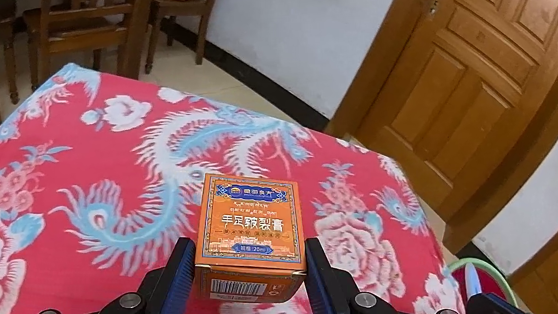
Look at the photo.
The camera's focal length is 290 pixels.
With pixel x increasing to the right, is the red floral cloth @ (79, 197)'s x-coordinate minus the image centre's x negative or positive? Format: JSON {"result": "negative"}
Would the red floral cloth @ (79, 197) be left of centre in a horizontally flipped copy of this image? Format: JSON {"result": "no"}
